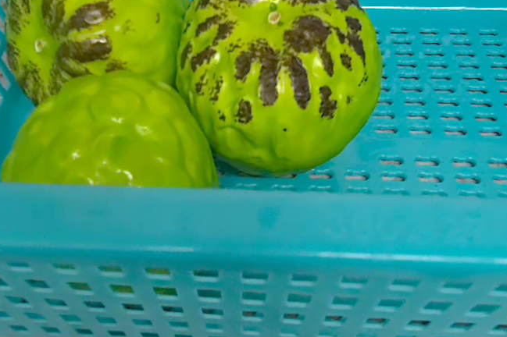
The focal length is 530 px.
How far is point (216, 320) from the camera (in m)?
0.14
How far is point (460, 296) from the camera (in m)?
0.11
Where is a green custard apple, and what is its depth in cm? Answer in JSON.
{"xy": [280, 58], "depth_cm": 16.5}
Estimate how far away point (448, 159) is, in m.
0.22
